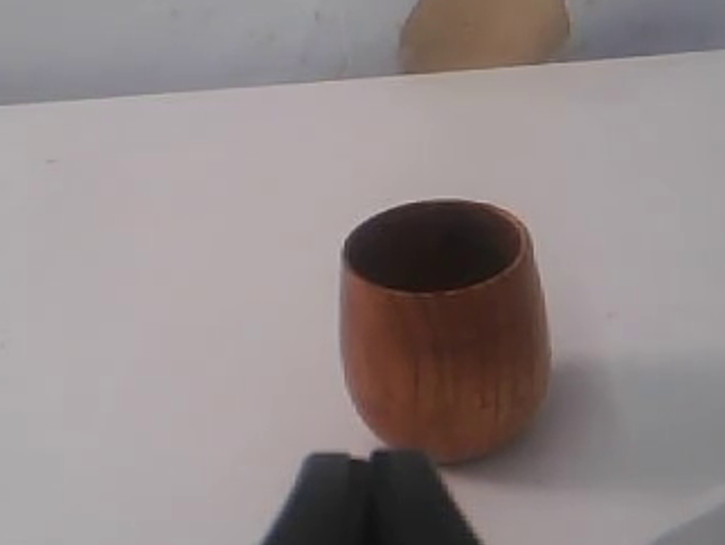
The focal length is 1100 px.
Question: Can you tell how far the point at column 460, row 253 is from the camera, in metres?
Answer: About 0.411 m from the camera.

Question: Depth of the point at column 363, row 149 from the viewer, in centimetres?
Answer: 63.3 cm, roughly.

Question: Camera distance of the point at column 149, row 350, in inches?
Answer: It's roughly 19.2 in from the lens.

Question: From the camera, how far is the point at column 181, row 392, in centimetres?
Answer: Maybe 45.8 cm.

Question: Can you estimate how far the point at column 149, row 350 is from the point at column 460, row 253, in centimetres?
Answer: I'd say 15.7 cm.

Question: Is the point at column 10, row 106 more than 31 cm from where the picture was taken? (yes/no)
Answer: yes

